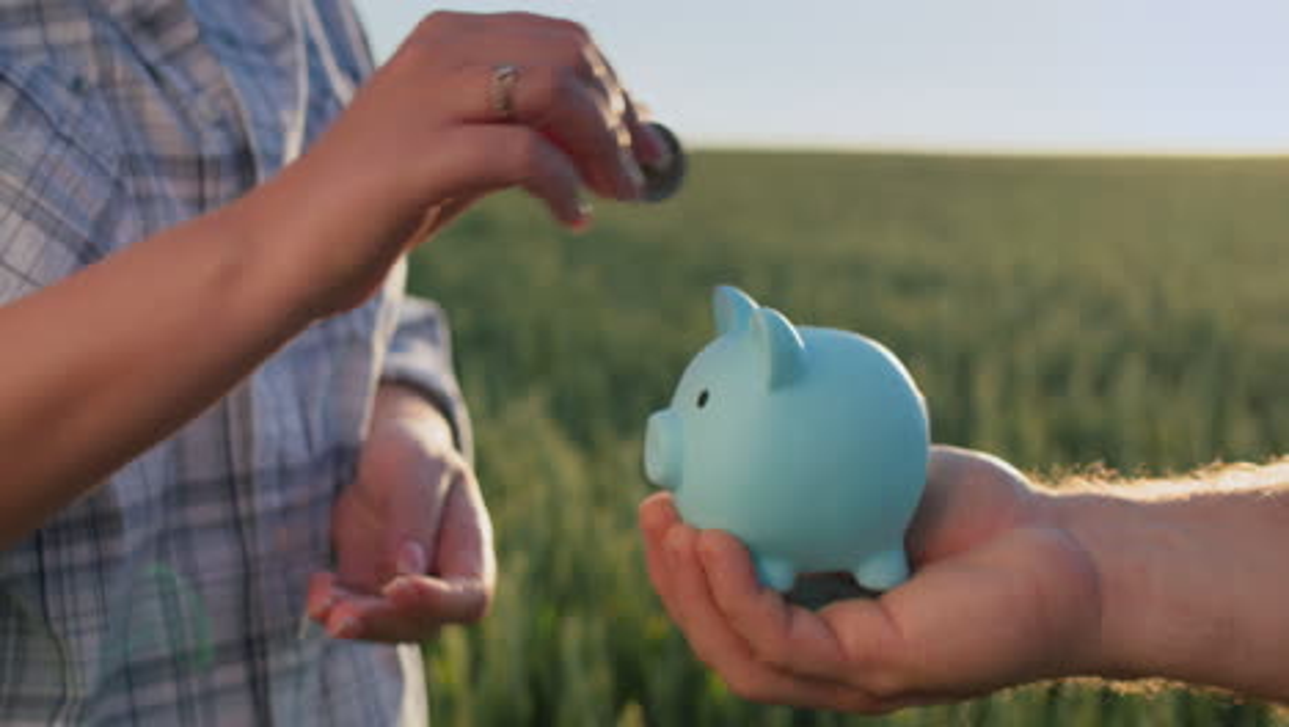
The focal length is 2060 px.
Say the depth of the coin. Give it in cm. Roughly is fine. 68 centimetres
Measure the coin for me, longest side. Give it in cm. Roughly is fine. 2 centimetres
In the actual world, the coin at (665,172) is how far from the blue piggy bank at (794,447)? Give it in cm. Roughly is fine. 10 centimetres
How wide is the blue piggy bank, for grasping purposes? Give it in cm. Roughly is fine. 8 centimetres
